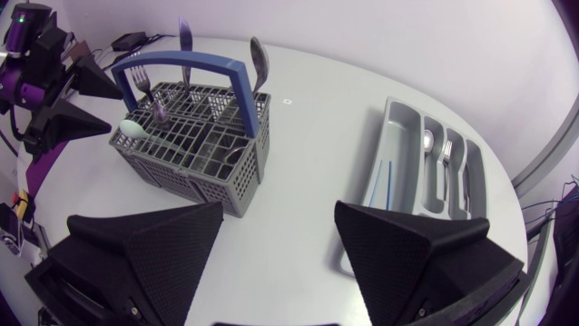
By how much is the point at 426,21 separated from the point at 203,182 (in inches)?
25.12

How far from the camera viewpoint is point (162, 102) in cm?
26.4

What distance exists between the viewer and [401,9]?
0.376 meters

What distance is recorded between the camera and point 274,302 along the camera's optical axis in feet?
0.764

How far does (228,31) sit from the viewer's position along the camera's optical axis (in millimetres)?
633

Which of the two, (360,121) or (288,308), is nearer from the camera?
(288,308)

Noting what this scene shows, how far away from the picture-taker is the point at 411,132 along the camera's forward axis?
396 mm

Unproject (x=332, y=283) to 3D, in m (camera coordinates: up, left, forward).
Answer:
(-0.170, -0.062, 0.250)

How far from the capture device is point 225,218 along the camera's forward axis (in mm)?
297

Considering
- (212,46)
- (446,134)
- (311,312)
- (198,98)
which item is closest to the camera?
(311,312)

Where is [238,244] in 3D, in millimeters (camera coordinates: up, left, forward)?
(-119, 73, 276)

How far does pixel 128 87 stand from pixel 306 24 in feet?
1.731

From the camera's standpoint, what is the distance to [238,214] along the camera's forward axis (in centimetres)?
28.5

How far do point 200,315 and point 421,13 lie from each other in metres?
0.789

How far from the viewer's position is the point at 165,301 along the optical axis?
0.154 ft

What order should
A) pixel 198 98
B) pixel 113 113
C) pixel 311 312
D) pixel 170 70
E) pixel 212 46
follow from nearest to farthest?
pixel 311 312
pixel 198 98
pixel 113 113
pixel 170 70
pixel 212 46

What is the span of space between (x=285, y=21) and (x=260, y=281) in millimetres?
677

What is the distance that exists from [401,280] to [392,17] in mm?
612

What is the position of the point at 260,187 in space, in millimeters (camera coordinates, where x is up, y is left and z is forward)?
(-40, 46, 330)

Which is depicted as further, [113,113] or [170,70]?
[170,70]

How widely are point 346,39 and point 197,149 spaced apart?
1.768 feet

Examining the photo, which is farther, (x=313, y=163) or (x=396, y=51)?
(x=396, y=51)

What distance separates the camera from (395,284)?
0.180 feet
